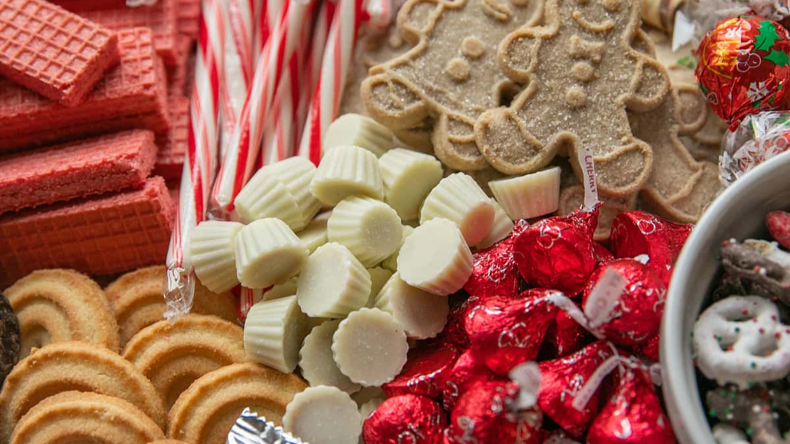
1. How wide should I open the fingers to get around the white chocolate chunk near (x=435, y=258) in inches? No need to be exact.
1
2. How wide should I open the fingers to get around the red wrapped round candy near (x=625, y=302) in inches? No need to be exact.
1
